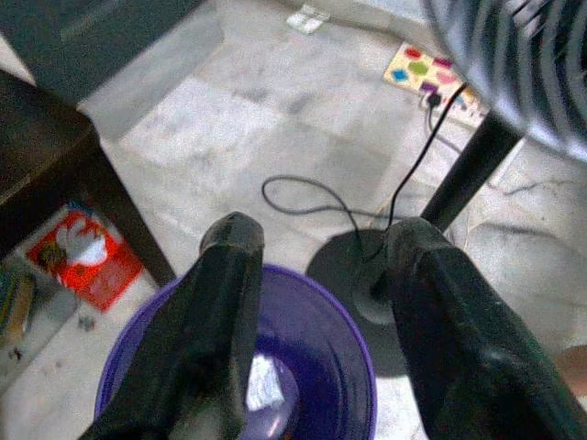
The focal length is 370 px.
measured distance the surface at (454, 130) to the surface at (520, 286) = 426 millimeters
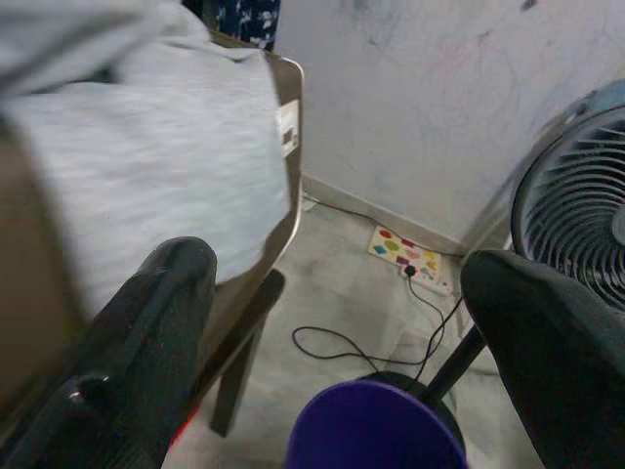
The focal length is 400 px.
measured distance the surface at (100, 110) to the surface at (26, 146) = 36 millimeters
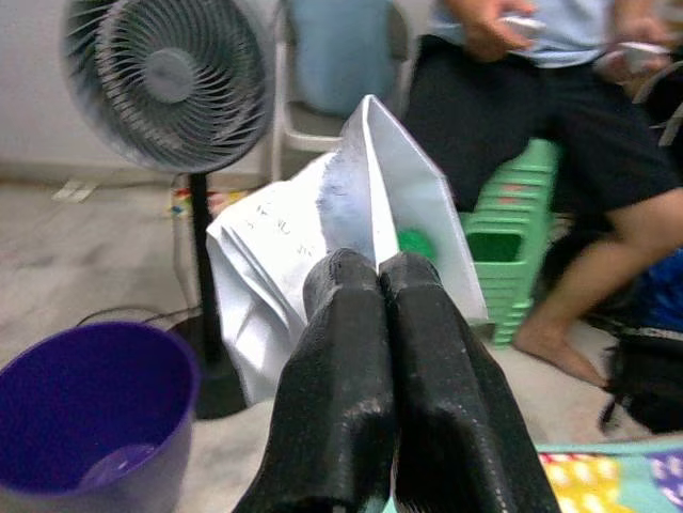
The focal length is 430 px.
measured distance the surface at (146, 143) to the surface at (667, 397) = 1194 millimeters
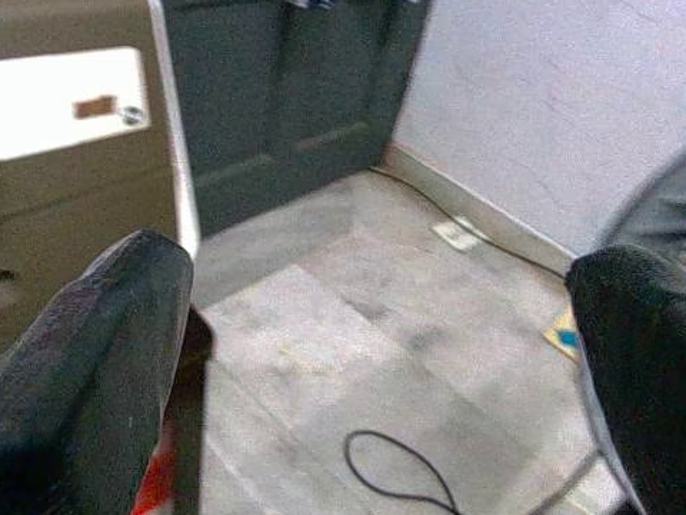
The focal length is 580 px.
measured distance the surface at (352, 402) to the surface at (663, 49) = 852 millimeters
